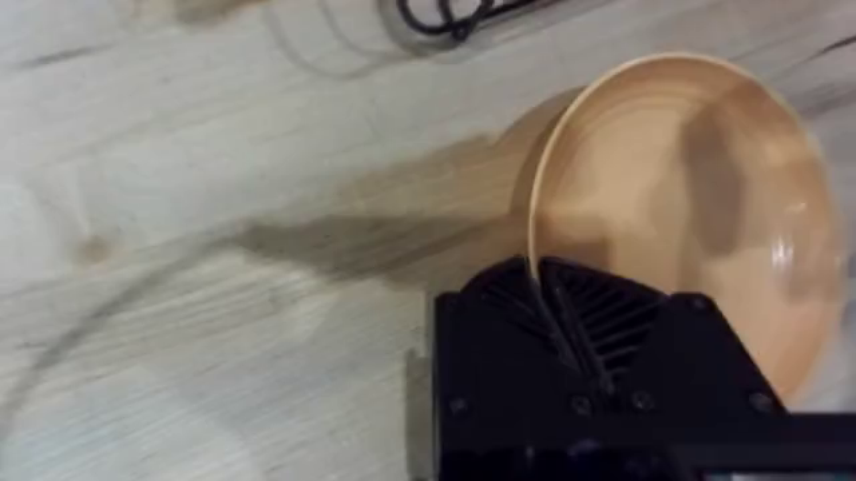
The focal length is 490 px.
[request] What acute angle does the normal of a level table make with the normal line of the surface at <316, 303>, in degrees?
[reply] 0°.
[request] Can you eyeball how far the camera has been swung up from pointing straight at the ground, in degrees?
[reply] 11°.
